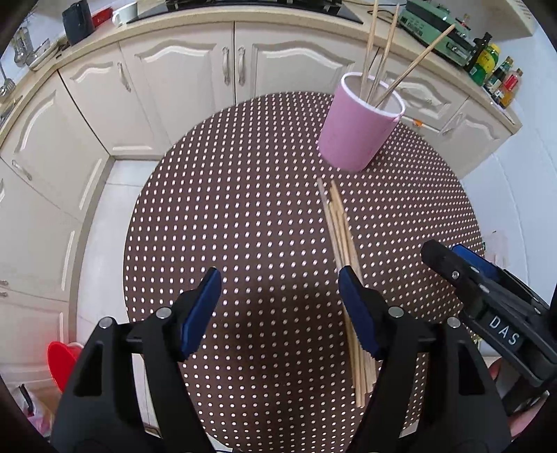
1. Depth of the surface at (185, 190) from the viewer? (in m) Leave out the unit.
0.242
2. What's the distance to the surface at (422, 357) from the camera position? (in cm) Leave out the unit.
18.8
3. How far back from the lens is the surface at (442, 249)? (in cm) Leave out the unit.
11.5
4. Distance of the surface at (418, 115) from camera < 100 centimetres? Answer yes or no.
Yes.
